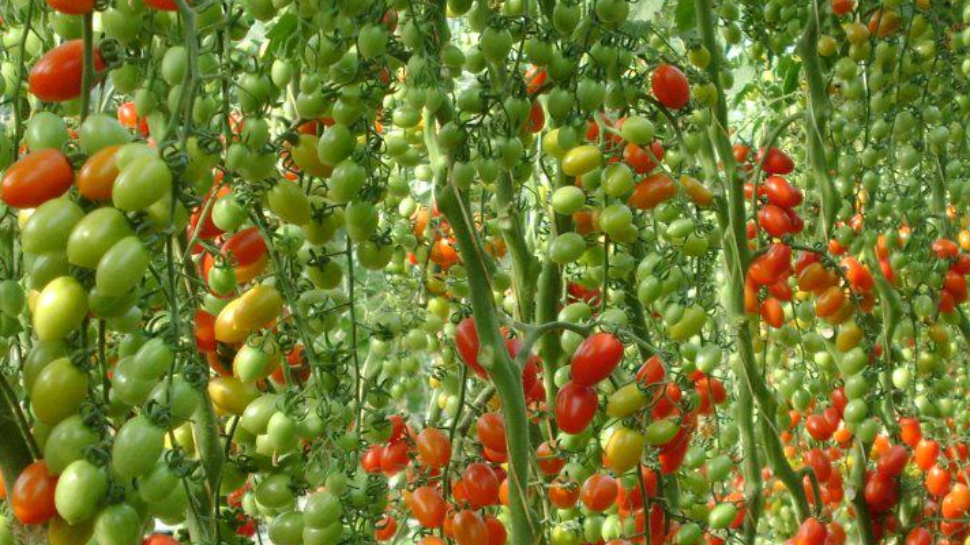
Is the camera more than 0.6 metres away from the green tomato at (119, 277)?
Yep.

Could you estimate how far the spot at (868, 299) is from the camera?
1.73 metres.

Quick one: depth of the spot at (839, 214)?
1.77 metres.

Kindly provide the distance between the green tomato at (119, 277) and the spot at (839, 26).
1.06 metres.

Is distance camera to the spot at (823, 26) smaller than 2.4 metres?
Yep.

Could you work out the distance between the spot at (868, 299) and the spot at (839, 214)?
0.10 metres.

